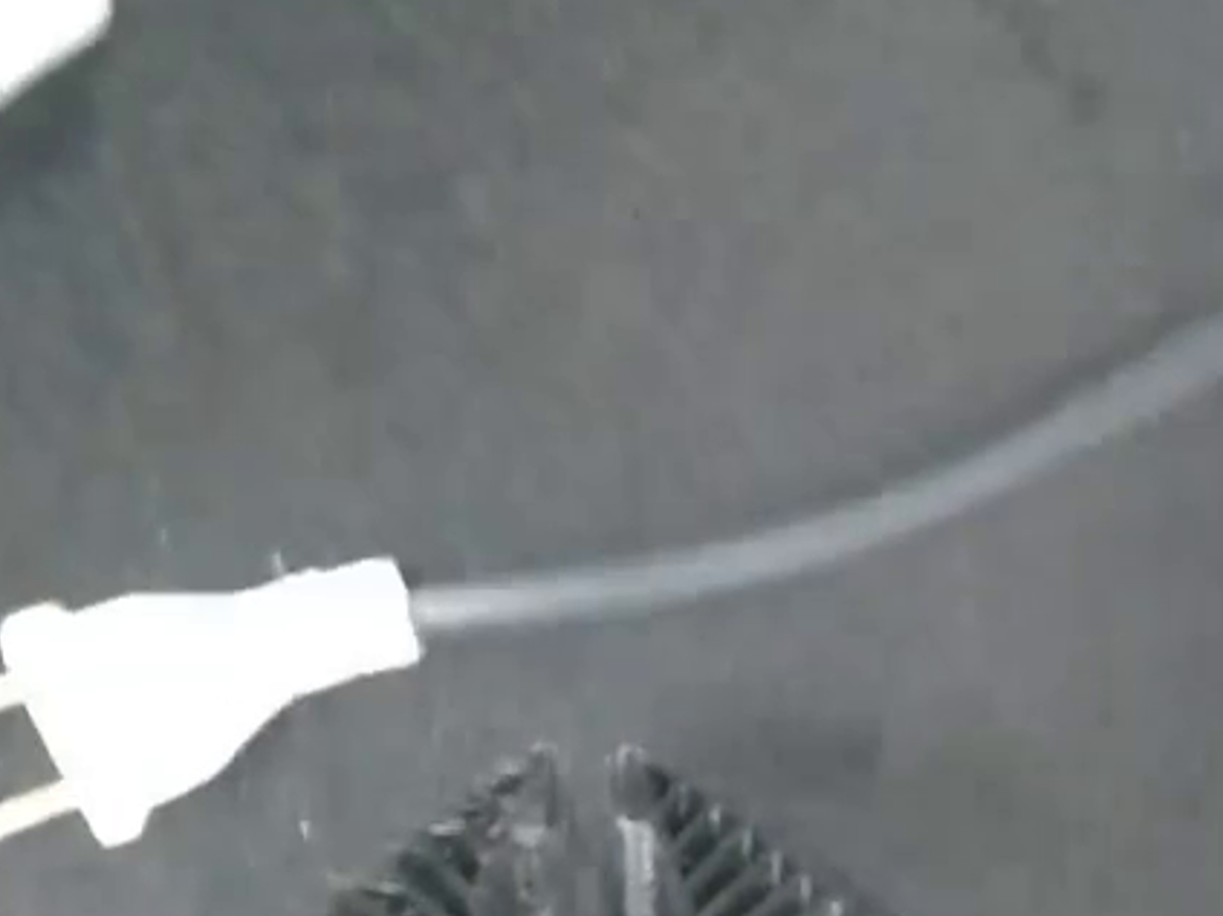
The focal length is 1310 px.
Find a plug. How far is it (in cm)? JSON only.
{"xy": [177, 692], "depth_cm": 14.2}
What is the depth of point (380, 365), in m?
0.131
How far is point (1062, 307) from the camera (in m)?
0.134
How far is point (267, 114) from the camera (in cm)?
12.1
